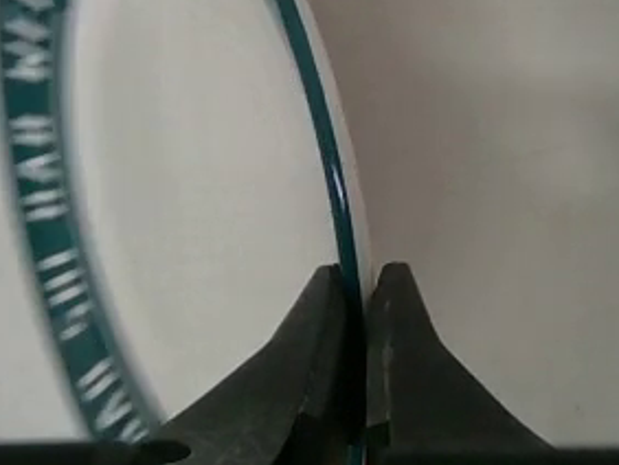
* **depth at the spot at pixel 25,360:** 34.2 cm
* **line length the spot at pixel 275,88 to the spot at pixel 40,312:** 12.4 cm
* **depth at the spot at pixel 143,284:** 27.5 cm
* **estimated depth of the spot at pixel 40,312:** 29.0 cm
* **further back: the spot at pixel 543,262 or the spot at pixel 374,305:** The spot at pixel 543,262
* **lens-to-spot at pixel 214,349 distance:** 26.1 cm
